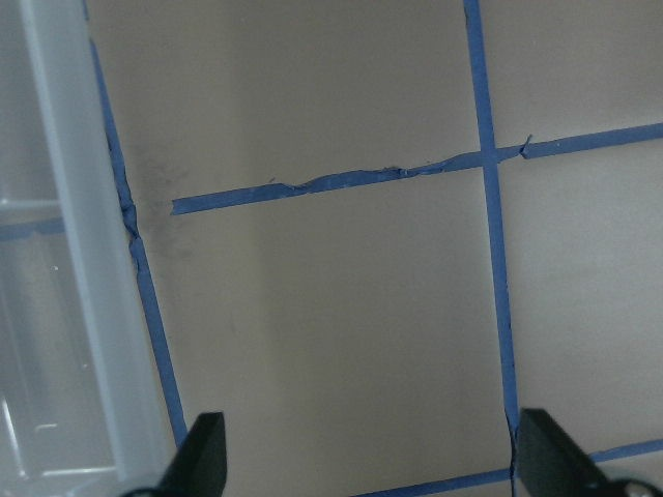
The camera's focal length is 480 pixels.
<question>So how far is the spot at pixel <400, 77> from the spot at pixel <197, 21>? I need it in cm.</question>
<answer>Approximately 13.0 cm.</answer>
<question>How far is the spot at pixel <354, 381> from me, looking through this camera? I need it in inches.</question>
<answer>Approximately 13.5 in.</answer>
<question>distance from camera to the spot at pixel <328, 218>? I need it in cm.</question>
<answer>Approximately 32.0 cm.</answer>
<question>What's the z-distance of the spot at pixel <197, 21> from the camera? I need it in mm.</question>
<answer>Approximately 292 mm.</answer>
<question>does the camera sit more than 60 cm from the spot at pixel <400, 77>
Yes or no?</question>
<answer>No.</answer>
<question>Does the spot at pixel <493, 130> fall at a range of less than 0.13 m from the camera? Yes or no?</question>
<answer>No.</answer>
